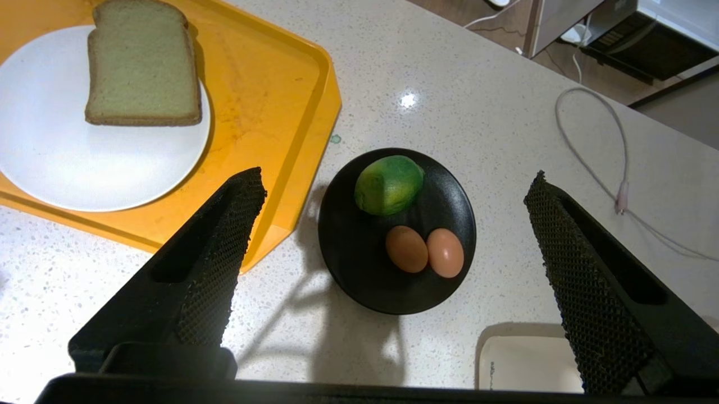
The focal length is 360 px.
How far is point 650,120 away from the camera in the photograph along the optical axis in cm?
61.0

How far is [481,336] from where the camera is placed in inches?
18.33

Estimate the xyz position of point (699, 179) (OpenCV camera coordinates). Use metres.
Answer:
(0.578, -0.040, 0.619)

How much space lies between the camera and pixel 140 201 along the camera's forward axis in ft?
1.21

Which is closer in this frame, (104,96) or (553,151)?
(104,96)

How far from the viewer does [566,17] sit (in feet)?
4.87

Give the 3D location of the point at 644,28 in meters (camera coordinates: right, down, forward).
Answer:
(1.282, -0.796, 1.641)

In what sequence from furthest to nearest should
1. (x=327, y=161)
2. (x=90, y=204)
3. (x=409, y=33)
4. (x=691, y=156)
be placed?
(x=691, y=156) > (x=409, y=33) > (x=327, y=161) > (x=90, y=204)

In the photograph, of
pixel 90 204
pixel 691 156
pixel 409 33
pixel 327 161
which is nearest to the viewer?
pixel 90 204

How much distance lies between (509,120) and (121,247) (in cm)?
52.2

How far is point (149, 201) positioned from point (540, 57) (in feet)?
5.83

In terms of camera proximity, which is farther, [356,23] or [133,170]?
[356,23]

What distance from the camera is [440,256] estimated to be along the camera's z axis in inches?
16.67

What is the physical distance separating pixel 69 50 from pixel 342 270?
1.228 feet

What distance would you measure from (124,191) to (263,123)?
0.17m

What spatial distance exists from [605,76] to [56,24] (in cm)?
216.4

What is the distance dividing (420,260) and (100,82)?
38.9 centimetres

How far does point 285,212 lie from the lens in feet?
1.31

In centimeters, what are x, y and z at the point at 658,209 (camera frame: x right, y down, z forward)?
(47.7, 1.1, 58.2)

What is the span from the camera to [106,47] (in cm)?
37.2

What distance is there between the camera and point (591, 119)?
575 mm

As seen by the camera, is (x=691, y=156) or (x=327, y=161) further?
(x=691, y=156)

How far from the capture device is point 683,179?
1.993ft
